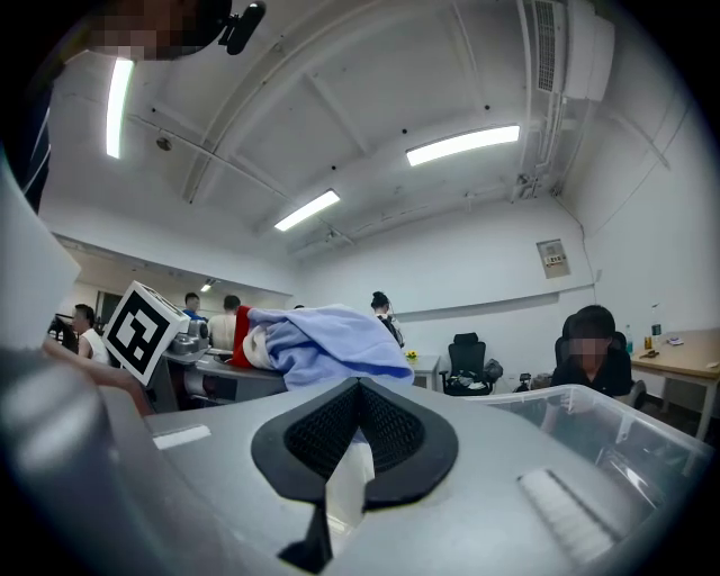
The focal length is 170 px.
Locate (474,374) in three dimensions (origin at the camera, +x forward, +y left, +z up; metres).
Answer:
(1.675, -1.349, -1.005)

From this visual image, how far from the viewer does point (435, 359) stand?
2010 mm

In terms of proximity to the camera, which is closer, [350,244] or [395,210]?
[395,210]

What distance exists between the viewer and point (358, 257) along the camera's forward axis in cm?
326.7

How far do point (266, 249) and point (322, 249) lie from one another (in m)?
1.247

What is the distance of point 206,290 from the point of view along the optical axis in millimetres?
5348

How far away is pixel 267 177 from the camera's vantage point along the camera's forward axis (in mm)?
2039

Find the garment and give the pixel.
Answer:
(327, 336)

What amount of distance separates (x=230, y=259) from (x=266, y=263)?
776 millimetres

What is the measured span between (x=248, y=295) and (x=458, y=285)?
19.007 ft

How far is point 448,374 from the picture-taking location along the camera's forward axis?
2.123 meters

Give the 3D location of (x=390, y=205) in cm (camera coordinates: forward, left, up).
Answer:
(262.6, -50.3, 140.2)

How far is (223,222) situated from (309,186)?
1852 millimetres

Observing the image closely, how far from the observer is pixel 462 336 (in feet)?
6.849

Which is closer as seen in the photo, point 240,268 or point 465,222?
point 465,222

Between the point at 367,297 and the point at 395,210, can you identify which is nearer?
the point at 395,210

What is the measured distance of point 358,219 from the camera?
2918 mm

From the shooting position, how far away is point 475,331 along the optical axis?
210.0cm
